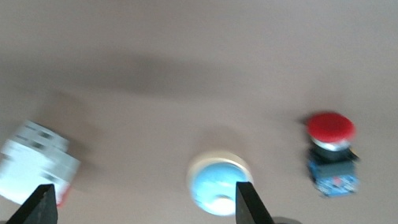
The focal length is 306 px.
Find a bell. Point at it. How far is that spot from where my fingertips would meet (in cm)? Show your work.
Where the fingertips would meet: at (145, 188), depth ≈ 16.4 cm
Bell: at (220, 183), depth ≈ 29.1 cm
Ahead = object depth − fingertip depth = 29.1 − 16.4 = 12.7 cm
Right of the fingertips ≈ 6.4 cm
Down from the fingertips ≈ 4.2 cm
Distance = √(ahead² + right² + down²) = √(12.7² + 6.4² + 4.2²) = 14.8 cm
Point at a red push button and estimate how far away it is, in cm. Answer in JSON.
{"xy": [331, 151], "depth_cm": 27.0}
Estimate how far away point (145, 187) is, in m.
0.343
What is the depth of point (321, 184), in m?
0.287
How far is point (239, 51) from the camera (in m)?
0.269
